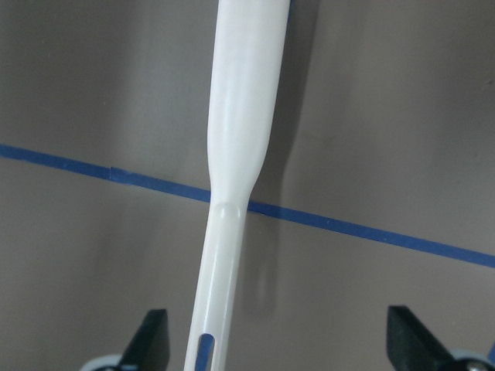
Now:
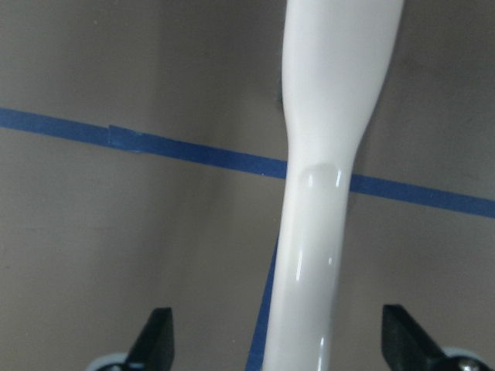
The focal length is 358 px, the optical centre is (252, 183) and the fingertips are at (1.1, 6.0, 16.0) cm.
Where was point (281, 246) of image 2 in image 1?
[202, 259]
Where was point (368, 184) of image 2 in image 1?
[284, 212]
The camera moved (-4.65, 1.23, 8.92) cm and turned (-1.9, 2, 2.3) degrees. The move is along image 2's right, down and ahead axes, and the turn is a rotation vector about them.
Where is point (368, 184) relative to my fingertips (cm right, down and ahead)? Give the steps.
In image 1: (284, 212)
Lens distortion: small
With the camera's turn undone = (284, 212) rotated by (1.9, -2, -2.3) degrees = (272, 199)
Shift in x = 272 - 368 = -96 px
Pixels from centre = 272 - 252 = 20 px
Depth = (focal length * move right - pixels from centre * move ahead) / shift = (358 * (-4.65) - 20 * 8.92) / (-96) = (-1664.7 - 178.4) / (-96) = -1843.1 / (-96) = 19.2 cm
Right of the camera = (x - centre x) * depth / focal length = (368 - 252) * 19.2 / 358 = 6.2 cm
Down from the camera = (y - centre y) * depth / focal length = (184 - 183) * 19.2 / 358 = 0.1 cm
From the fingertips = (right, down, depth) - fingertips = (6.2, 0.1, 19.2) - (1.1, 6.0, 16.0) = (5.1, -5.9, 3.2) cm
Would the fingertips close on that exact spot? no
